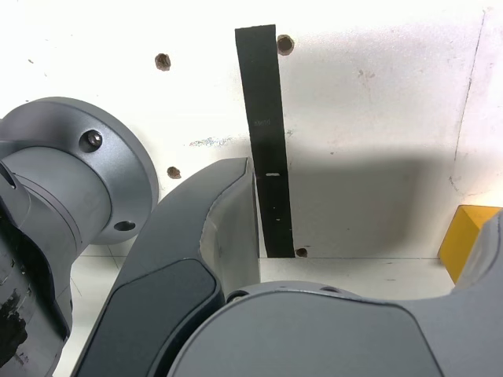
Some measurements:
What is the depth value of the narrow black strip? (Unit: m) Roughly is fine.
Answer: 0.15 meters
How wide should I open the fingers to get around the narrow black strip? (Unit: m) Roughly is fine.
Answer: 0.02 meters
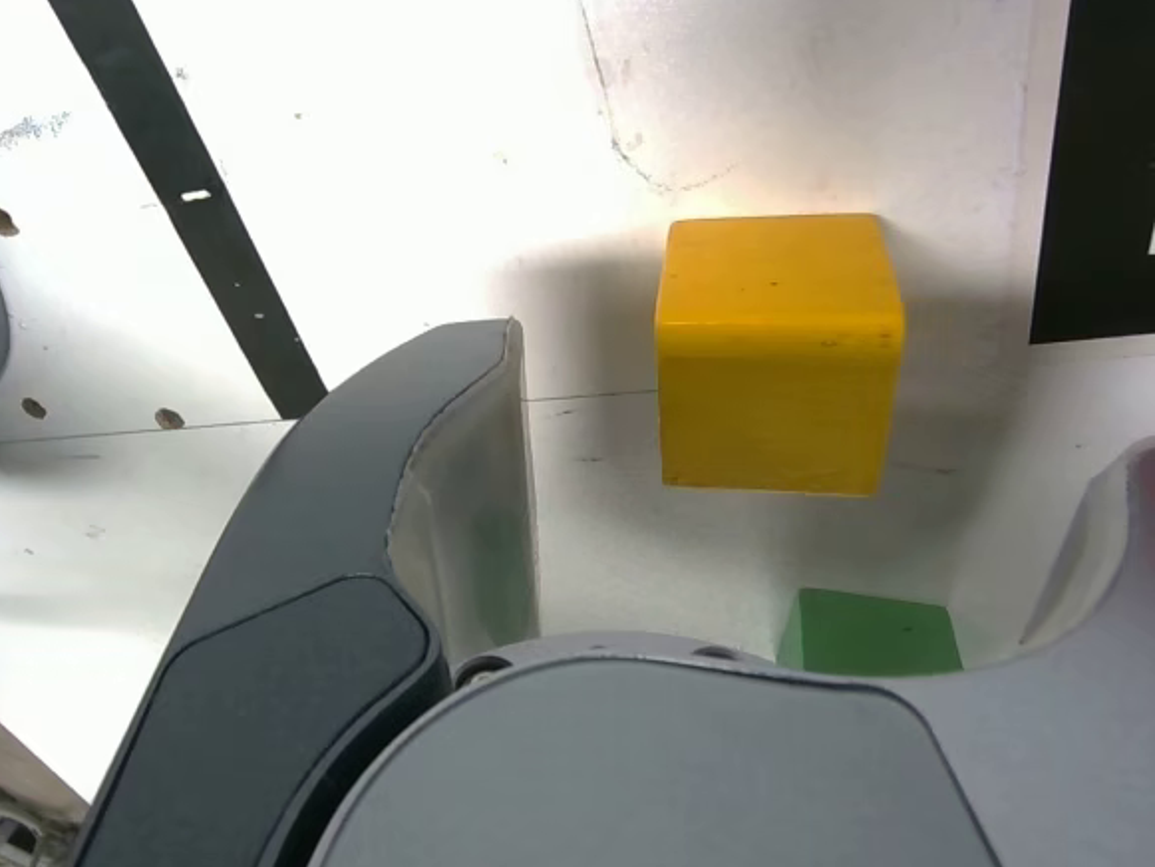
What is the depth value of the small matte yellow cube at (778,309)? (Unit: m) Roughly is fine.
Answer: 0.13 meters
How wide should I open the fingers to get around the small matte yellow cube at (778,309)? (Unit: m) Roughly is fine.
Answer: 0.04 meters
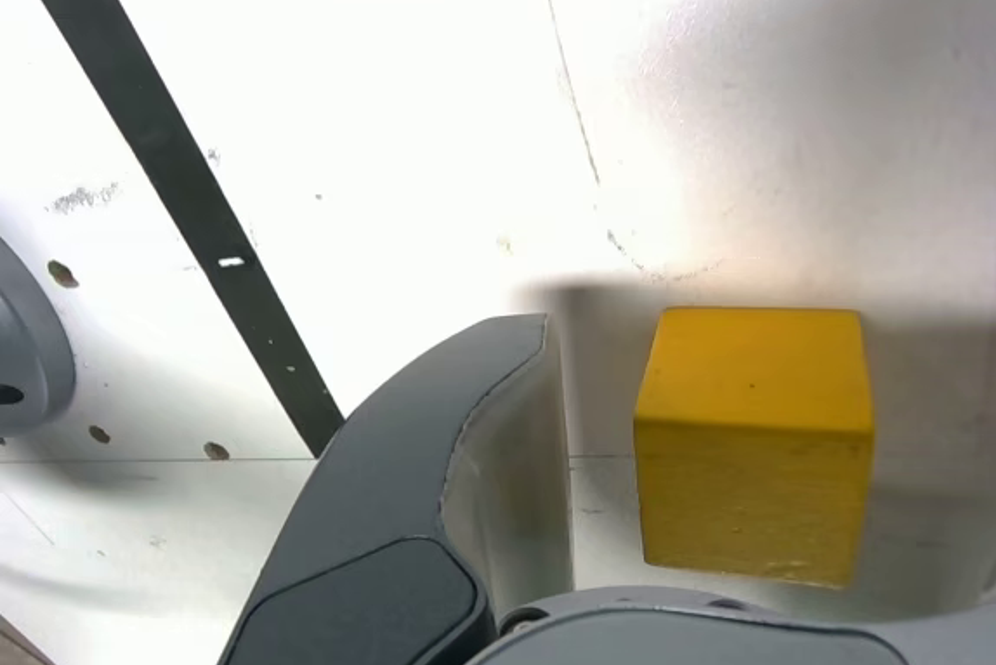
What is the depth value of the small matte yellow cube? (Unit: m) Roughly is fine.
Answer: 0.12 meters
